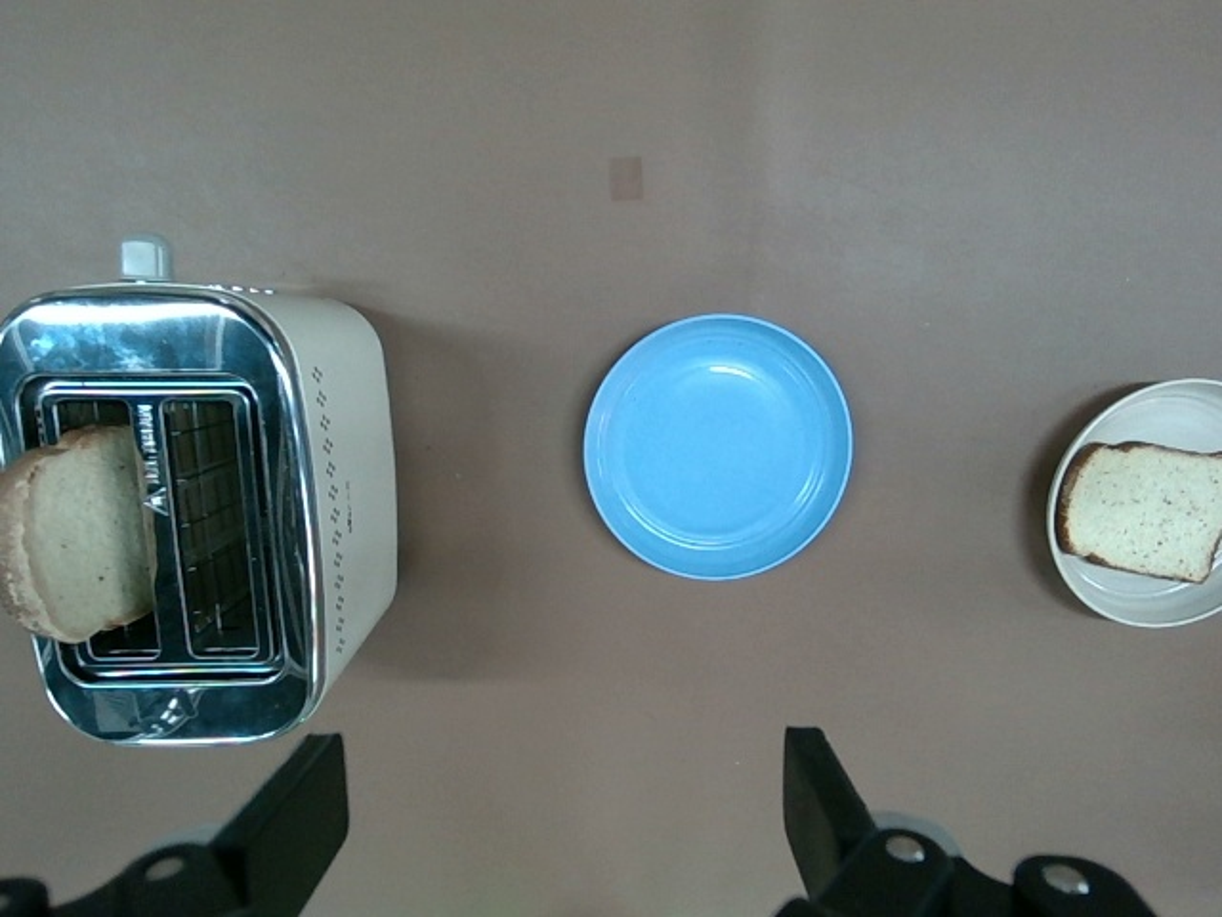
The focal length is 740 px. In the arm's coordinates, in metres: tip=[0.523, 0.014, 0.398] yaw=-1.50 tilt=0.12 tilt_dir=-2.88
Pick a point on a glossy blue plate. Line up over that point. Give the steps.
Glossy blue plate: at (716, 446)
Going straight down, the gripper lands at: (590, 443)
Error right in the picture ≈ 0.096 m
Error up in the picture ≈ -0.007 m
Picture right, in the arm's axes = (cos(yaw), sin(yaw)) = (cos(-1.50), sin(-1.50)) = (0.071, -0.997)
Picture up, in the arm's axes = (-sin(yaw), cos(yaw)) = (0.997, 0.071)
Move = error right · picture right + error up · picture up = 0.096 · (0.071, -0.997) + (-0.007) · (0.997, 0.071) = (0.000, -0.096) m
Target = tip + move = (0.523, 0.014) + (0.000, -0.096) = (0.523, -0.082) m
Length of the move = √(0.000² + (-0.096)²) = 0.096 m
Lined up before the move (within 0.02 m)? 0.096 ≥ 0.02, so no
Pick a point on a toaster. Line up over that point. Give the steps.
Toaster: at (191, 512)
Going straight down, the gripper lands at: (590, 443)
Error right in the picture ≈ -0.211 m
Error up in the picture ≈ -0.006 m
Picture right, in the arm's axes = (cos(yaw), sin(yaw)) = (cos(-1.50), sin(-1.50)) = (0.071, -0.997)
Picture up, in the arm's axes = (-sin(yaw), cos(yaw)) = (0.997, 0.071)
Move = error right · picture right + error up · picture up = -0.211 · (0.071, -0.997) + (-0.006) · (0.997, 0.071) = (-0.021, 0.210) m
Target = tip + move = (0.523, 0.014) + (-0.021, 0.210) = (0.502, 0.224) m
Length of the move = √((-0.021)² + 0.210²) = 0.211 m
Lined up before the move (within 0.02 m)? 0.211 ≥ 0.02, so no
